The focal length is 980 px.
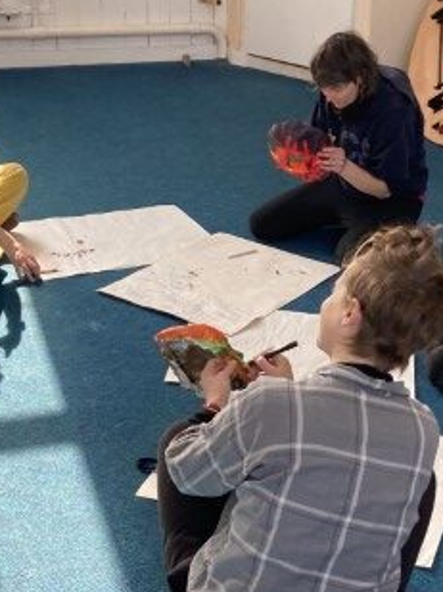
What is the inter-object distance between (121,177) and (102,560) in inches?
81.2

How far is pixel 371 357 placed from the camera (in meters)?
1.28

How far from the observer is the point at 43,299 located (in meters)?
2.70

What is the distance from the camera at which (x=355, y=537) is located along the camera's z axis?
4.13ft

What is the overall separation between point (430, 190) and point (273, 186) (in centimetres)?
57

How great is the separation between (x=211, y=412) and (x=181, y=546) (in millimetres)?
226

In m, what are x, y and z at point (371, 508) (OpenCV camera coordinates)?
(0.19, 0.27, 1.24)

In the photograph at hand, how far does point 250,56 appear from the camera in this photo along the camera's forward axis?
518cm

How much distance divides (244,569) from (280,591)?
0.06 m

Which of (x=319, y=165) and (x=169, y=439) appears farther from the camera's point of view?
(x=319, y=165)

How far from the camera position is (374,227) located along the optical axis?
2984mm

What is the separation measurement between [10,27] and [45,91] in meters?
0.52

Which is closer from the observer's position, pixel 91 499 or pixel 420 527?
pixel 420 527

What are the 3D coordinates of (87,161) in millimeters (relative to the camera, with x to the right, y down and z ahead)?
(-499, -493, 3731)

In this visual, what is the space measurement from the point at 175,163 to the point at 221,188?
1.02 feet

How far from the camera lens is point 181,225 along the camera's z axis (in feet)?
10.4

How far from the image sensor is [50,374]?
7.67 ft

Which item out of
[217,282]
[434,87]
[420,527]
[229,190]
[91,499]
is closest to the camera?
[420,527]

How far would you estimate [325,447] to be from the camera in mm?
1213

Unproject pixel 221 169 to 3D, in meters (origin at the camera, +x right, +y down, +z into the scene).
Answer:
(0.00, -0.46, 3.71)

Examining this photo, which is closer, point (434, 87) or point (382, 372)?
point (382, 372)

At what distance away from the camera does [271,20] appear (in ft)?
16.5

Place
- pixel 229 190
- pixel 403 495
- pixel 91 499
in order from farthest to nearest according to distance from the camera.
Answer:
pixel 229 190, pixel 91 499, pixel 403 495
